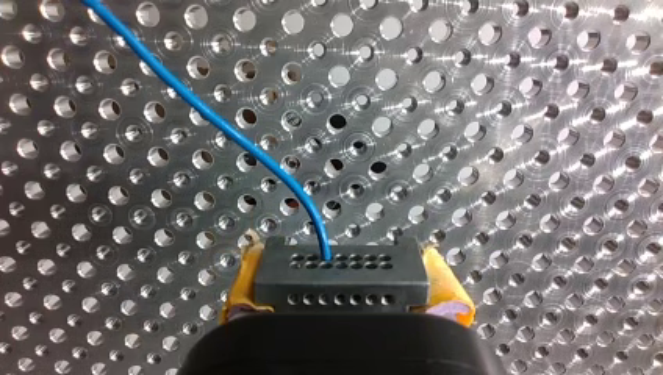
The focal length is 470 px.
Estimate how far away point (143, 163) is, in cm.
21.6
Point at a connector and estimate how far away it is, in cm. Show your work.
Position in the image: (341, 271)
Opposite edges: (257, 274), (426, 274)
Apparent span = 426 − 257 = 169 px
Real span ≈ 4.2 cm
Depth = focal length × real span / apparent span = 470 × 4.2 / 169 = 11.7 cm
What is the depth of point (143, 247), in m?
0.230
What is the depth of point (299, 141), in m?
0.210
